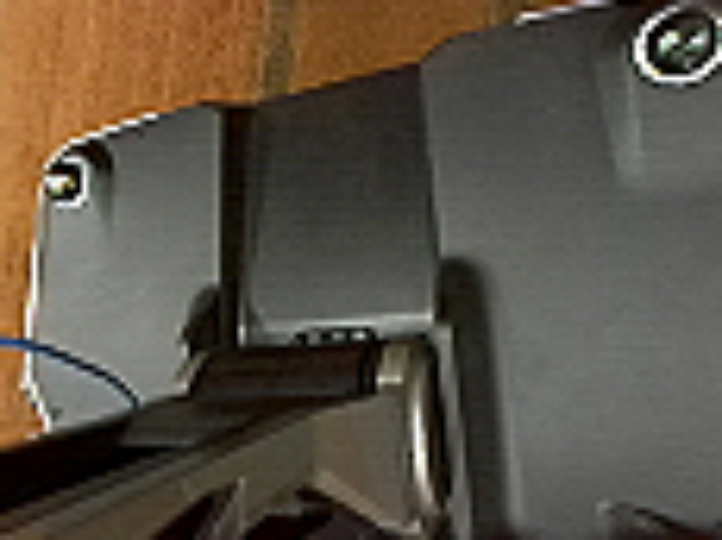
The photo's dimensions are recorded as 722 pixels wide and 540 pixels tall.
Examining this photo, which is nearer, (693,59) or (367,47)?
(693,59)

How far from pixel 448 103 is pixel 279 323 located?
0.226 m

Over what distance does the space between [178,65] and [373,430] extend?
0.730 meters

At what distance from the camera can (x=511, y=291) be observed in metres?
0.392

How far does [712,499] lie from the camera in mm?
342

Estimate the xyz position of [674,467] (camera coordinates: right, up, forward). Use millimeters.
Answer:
(188, -119, 349)

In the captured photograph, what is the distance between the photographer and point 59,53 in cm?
94.1

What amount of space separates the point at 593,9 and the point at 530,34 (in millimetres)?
44

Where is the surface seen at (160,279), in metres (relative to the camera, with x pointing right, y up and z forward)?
(-0.181, -0.009, 0.505)

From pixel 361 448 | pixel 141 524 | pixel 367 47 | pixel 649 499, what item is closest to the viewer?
pixel 141 524

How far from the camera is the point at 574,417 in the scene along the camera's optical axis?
0.366m

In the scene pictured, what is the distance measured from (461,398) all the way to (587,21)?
0.279 meters

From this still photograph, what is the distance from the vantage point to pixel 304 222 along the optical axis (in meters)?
0.494

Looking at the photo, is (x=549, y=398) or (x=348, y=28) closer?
(x=549, y=398)

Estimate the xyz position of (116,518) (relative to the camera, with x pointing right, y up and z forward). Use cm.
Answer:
(-6.8, -6.9, 15.6)

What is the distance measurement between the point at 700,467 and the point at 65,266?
54.4 cm

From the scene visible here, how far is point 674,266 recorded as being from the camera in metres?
0.366

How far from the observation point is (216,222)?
49.6 cm

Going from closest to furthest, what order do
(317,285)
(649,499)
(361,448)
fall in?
(361,448)
(649,499)
(317,285)

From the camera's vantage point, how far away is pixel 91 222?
21.42 inches

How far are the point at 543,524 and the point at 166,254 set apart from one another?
1.212 ft

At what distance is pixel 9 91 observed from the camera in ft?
3.220
